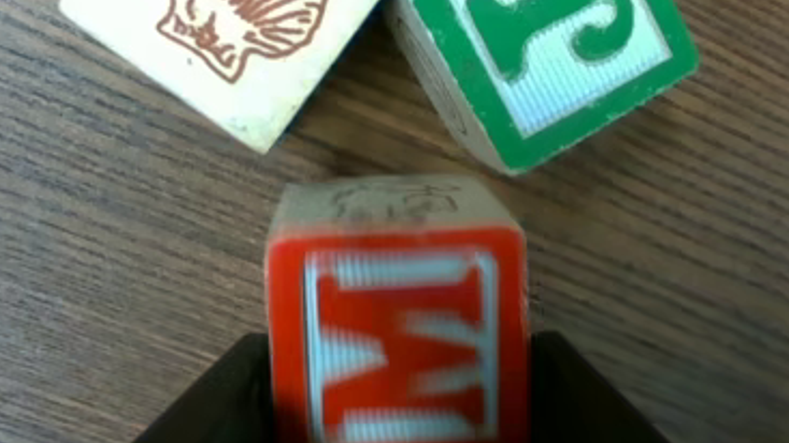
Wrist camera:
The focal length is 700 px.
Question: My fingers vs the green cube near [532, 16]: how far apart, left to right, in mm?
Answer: right 16 millimeters

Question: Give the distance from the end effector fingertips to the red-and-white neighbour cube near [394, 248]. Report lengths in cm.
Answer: 2.6 centimeters

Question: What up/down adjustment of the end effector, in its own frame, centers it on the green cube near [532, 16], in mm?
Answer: up 46 millimeters

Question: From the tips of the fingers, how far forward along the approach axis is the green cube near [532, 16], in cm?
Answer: 1.3 centimeters

